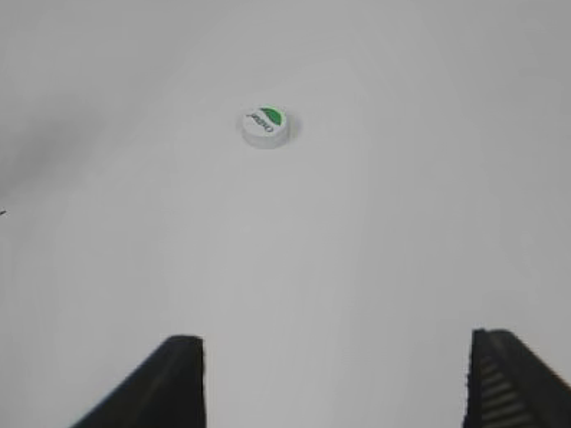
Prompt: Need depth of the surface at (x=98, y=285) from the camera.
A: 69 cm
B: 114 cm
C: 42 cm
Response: C

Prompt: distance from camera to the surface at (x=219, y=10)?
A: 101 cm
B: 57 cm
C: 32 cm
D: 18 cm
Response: B

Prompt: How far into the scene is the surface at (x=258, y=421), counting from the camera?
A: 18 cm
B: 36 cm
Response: B

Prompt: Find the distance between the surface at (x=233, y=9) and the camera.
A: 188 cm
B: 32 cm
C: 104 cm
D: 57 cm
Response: D

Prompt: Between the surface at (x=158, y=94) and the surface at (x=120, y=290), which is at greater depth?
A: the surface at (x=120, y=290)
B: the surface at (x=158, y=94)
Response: B

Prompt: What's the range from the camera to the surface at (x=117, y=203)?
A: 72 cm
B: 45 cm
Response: B

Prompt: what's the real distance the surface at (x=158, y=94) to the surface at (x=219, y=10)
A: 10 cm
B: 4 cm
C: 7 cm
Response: A

